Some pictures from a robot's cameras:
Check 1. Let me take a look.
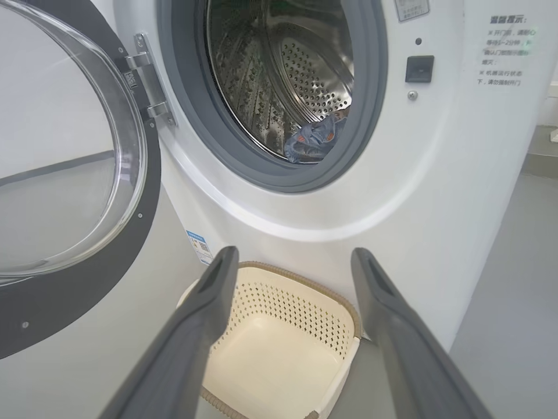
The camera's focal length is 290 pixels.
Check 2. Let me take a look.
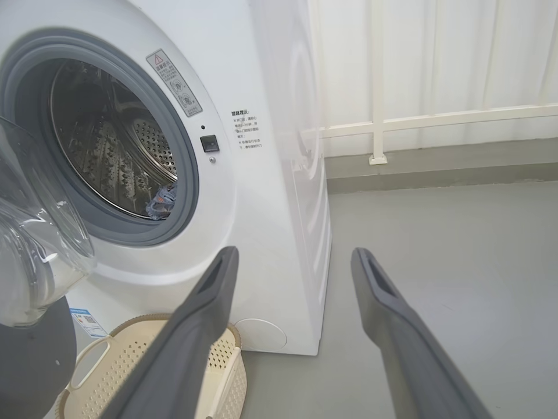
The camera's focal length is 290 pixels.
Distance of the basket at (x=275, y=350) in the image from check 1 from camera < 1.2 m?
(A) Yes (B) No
A
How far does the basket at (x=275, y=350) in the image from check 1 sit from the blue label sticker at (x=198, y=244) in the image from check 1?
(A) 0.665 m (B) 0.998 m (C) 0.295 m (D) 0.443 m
C
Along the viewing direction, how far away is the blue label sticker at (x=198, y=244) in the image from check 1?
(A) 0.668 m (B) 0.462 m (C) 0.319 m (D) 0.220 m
A
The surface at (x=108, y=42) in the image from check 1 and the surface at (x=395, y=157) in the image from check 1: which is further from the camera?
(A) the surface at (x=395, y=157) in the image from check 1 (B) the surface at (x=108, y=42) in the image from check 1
B
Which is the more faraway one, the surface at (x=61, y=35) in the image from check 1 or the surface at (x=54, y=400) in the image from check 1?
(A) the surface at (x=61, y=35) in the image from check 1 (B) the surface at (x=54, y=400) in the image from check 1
B
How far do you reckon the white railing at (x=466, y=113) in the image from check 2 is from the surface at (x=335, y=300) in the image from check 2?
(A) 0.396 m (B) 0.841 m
B
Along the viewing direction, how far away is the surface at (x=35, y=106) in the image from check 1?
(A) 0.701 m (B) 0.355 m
B
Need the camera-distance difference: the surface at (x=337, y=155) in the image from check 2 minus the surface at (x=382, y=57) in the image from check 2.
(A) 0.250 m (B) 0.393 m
A
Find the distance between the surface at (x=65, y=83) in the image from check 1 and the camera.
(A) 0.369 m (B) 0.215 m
A
